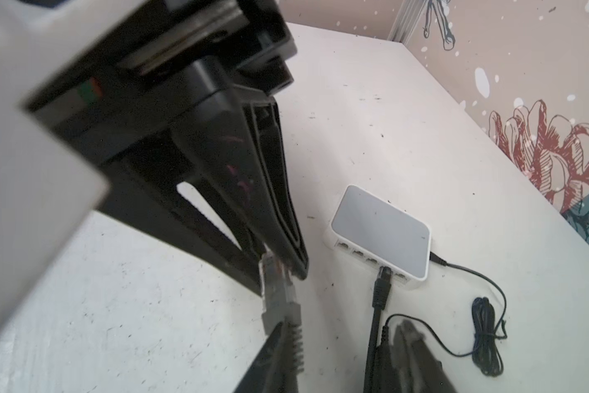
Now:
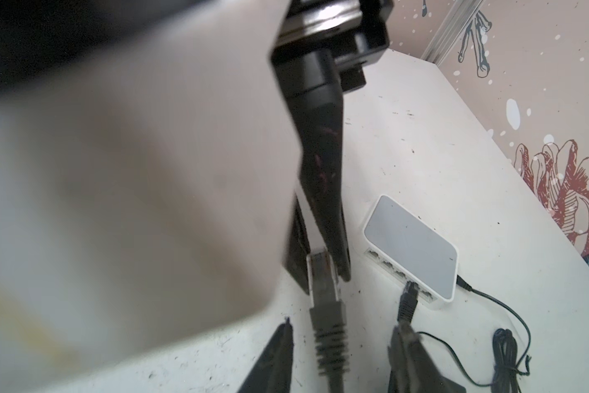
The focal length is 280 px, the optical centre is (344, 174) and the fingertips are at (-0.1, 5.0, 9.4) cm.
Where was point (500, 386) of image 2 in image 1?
[480, 352]
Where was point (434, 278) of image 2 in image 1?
[407, 259]
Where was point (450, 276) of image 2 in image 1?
[423, 255]
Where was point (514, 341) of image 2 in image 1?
[491, 308]
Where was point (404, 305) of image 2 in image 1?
[378, 291]
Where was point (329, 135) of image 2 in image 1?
[234, 143]
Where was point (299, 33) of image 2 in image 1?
[182, 44]
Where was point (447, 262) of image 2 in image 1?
[419, 241]
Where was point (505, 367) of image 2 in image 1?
[483, 334]
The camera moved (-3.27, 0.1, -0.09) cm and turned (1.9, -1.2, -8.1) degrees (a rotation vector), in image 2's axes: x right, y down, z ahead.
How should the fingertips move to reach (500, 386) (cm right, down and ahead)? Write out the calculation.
In image 1: (480, 352)
Lens distortion: small
With the camera's turn undone = (480, 352) rotated by (-1.9, 1.2, 8.1) degrees = (462, 386)
Shift in x = 462 - 500 = -38 px
Pixels from centre = 462 - 344 = 118 px
Depth = (focal length * move right - pixels from centre * move ahead) / shift = (280 * (-3.27) - 118 * (-0.09)) / (-38) = (-915.6 - (-10.62)) / (-38) = -904.98 / (-38) = 23.8 cm
Right of the camera ~ 13.3 cm
Down from the camera ~ 17.0 cm
Offset = (right, down, depth) - fingertips = (13.3, 17.0, 23.8) - (-0.1, 5.0, 9.4) = (13.4, 12.0, 14.4) cm
If I closed now, would that point be between the fingertips? no
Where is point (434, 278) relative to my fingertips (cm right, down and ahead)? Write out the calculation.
In image 1: (407, 259)
Lens distortion: small
With the camera's turn undone = (407, 259) rotated by (-1.9, 1.2, 8.1) degrees = (400, 278)
Shift in x = 400 - 434 = -34 px
Pixels from centre = 400 - 344 = 56 px
Depth = (focal length * move right - pixels from centre * move ahead) / shift = (280 * (-3.27) - 56 * (-0.09)) / (-34) = (-915.6 - (-5.04)) / (-34) = -910.56 / (-34) = 26.8 cm
Right of the camera ~ 8.7 cm
Down from the camera ~ 9.4 cm
Offset = (right, down, depth) - fingertips = (8.7, 9.4, 26.8) - (-0.1, 5.0, 9.4) = (8.8, 4.4, 17.4) cm
If I closed now, would that point be between the fingertips? no
